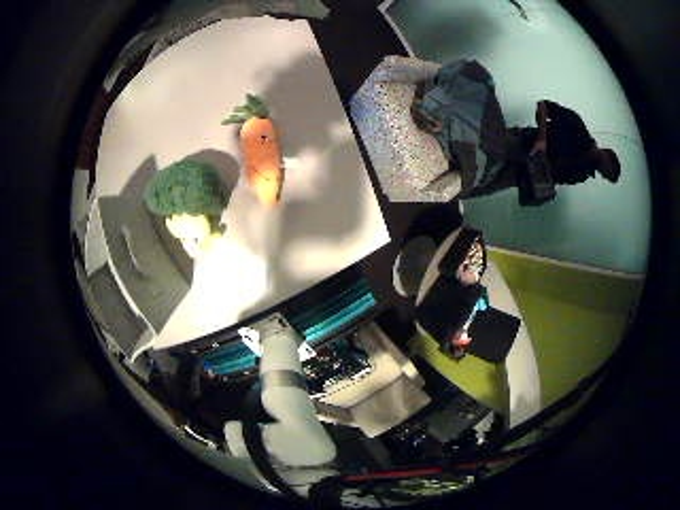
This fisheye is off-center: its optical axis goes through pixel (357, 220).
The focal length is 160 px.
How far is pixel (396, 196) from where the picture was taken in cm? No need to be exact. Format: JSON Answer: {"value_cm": 110}
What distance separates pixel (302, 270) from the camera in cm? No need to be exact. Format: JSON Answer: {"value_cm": 31}
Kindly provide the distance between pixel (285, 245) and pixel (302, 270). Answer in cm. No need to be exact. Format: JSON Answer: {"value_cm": 6}
